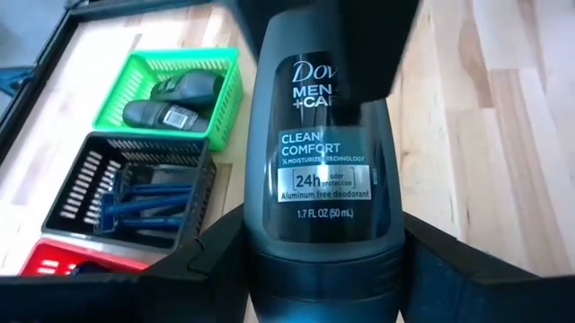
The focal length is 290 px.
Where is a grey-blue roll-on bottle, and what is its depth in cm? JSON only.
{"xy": [322, 205], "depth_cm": 7.1}
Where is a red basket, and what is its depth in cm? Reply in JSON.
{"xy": [55, 257], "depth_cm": 27.6}
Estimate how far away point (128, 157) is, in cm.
34.5
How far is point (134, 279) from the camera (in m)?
0.035
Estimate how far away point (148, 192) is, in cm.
32.1
